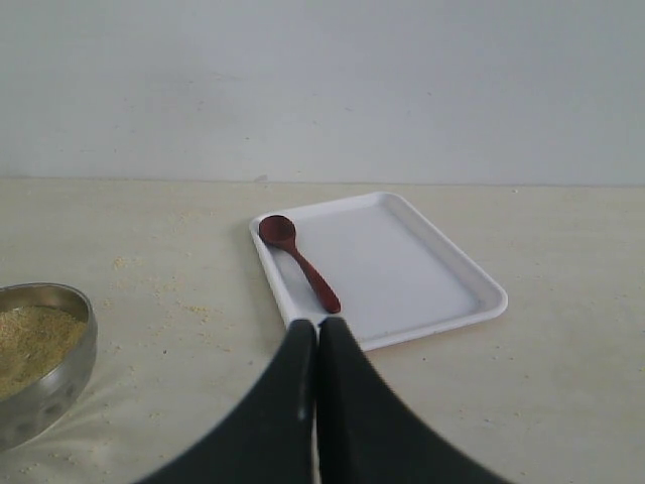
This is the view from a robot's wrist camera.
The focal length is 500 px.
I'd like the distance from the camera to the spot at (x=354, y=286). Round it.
Roughly 0.48 meters from the viewpoint.
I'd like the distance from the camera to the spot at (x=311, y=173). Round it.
Roughly 0.70 meters from the viewpoint.
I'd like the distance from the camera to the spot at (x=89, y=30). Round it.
Roughly 0.64 meters from the viewpoint.
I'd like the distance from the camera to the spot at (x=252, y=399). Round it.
Roughly 0.08 meters from the viewpoint.
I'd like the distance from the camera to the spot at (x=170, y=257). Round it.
Roughly 0.55 meters from the viewpoint.
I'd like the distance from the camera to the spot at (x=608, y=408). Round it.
Roughly 0.35 meters from the viewpoint.
